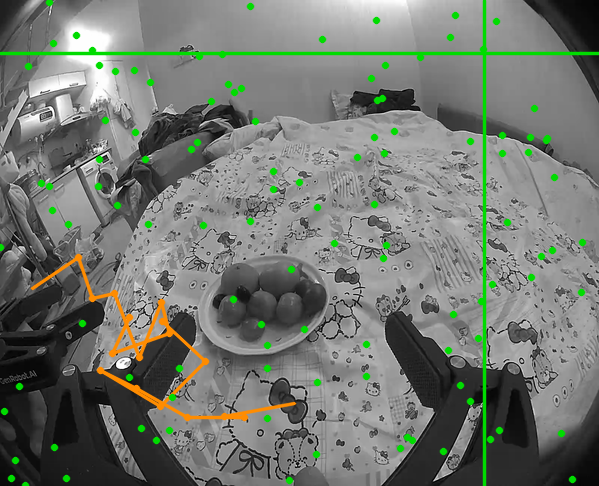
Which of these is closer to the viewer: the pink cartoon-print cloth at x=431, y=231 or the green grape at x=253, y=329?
the green grape
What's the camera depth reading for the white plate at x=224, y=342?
approximately 11.0 inches
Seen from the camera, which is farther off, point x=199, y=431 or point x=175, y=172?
point x=175, y=172
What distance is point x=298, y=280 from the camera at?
approximately 13.5 inches
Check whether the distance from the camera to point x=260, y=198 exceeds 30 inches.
nope
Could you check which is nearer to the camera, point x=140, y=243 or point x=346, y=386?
point x=346, y=386
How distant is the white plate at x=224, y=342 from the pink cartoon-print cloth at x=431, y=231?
approximately 15.0 inches
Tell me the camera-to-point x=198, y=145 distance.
approximately 31.1 inches
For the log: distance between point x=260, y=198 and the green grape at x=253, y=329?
approximately 14.2 inches
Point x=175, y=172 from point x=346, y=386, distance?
approximately 27.0 inches
